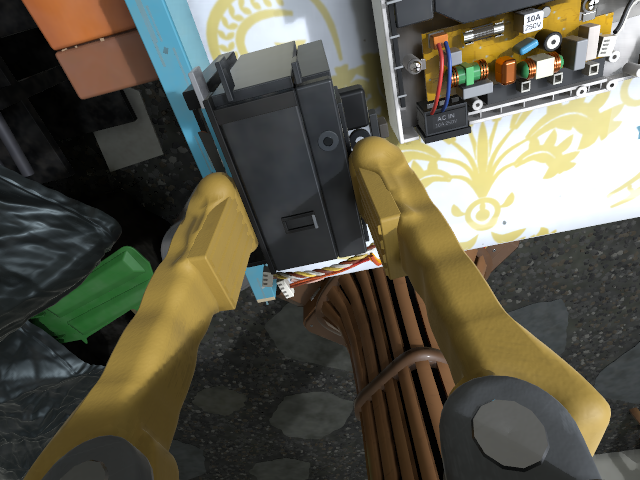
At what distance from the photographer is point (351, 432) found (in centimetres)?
175.8

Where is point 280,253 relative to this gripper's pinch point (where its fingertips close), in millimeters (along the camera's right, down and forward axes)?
(-8, 20, 6)

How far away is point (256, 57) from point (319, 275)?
87 millimetres

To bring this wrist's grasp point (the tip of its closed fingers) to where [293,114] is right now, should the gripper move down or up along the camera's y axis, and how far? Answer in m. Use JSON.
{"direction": "up", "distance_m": 0.021}

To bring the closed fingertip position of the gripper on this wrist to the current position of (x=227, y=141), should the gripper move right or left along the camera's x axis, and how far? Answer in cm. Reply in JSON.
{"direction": "left", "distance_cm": 2.1}

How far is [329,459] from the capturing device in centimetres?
188.9

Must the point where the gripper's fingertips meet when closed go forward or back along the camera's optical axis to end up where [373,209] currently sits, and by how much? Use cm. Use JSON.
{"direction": "back", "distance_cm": 3.1}

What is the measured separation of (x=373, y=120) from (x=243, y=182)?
50mm

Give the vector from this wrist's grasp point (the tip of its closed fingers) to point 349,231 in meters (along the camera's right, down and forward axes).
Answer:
(0.017, 0.012, 0.003)

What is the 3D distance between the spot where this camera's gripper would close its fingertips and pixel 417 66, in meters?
0.12

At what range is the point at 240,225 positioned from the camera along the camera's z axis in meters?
0.13

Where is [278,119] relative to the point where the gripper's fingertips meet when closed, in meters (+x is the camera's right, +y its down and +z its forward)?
(-0.006, -0.019, -0.021)

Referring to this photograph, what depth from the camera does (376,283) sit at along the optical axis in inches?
33.10

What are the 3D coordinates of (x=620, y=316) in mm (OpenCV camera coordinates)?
(1047, 267, 1370)

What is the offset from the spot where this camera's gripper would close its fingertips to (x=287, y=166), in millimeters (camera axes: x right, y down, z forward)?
(-4, -7, -13)

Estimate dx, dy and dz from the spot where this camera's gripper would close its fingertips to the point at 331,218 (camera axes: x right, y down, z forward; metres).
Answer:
(0.010, 0.008, 0.000)

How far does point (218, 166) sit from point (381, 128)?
5.8 centimetres

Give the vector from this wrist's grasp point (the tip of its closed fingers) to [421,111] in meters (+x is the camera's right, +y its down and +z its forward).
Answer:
(0.065, -0.058, 0.091)

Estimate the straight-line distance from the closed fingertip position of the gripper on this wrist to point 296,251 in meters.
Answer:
0.02

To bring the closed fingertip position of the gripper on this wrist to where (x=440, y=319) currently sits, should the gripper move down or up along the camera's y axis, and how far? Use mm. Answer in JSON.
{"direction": "down", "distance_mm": 31}
